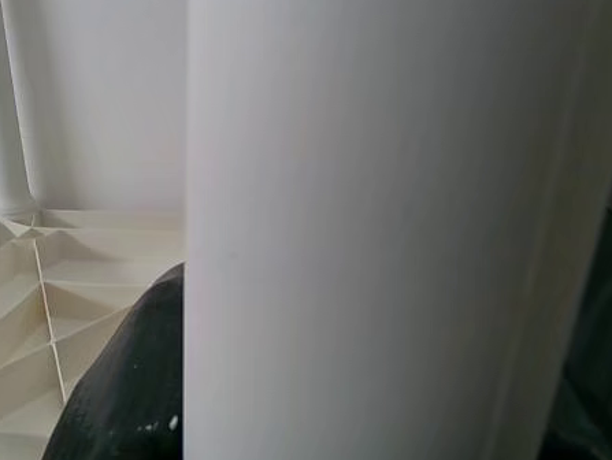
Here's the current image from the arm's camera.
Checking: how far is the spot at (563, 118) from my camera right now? approximately 5 centimeters
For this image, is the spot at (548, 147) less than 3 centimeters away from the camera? no
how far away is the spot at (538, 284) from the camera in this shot approximately 6 centimeters
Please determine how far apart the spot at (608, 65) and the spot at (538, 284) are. approximately 2 centimeters
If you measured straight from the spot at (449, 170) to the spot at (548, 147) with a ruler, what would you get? approximately 1 centimeter
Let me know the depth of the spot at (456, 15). approximately 5 centimeters
